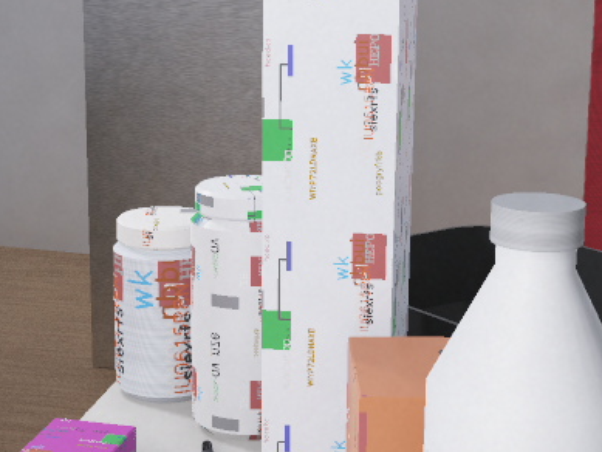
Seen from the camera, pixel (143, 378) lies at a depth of 84 centimetres.
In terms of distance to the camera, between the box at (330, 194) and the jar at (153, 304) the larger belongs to the jar.
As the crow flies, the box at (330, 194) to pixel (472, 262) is 48 centimetres.
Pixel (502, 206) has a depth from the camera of 45 centimetres.
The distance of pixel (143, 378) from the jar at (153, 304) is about 5 centimetres.
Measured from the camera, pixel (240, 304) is 77 centimetres away.
